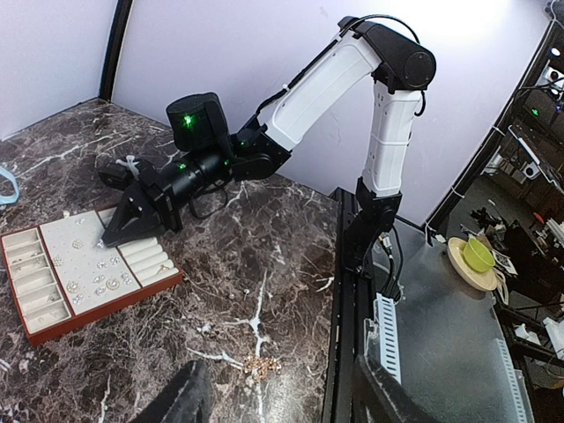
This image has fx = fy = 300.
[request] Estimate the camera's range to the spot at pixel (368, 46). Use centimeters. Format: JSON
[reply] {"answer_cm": 31.8}
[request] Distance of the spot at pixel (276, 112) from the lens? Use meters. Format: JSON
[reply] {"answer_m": 0.372}
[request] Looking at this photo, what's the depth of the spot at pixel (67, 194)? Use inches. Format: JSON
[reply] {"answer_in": 16.2}
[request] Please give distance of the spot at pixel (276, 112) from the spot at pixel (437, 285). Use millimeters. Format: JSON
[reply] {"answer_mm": 531}
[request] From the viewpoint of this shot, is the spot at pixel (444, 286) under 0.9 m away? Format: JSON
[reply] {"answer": true}
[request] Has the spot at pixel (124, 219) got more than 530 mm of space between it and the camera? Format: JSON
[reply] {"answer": false}
